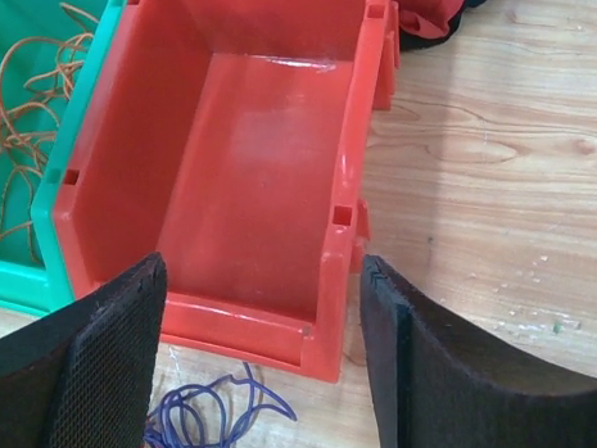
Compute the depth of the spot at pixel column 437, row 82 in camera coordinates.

292 millimeters

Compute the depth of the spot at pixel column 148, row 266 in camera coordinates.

131 millimeters

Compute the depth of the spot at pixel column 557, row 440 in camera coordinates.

50 millimeters

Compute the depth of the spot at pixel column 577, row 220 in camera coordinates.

258 millimeters

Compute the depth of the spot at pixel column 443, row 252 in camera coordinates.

266 millimeters

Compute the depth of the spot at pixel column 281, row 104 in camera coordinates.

303 millimeters

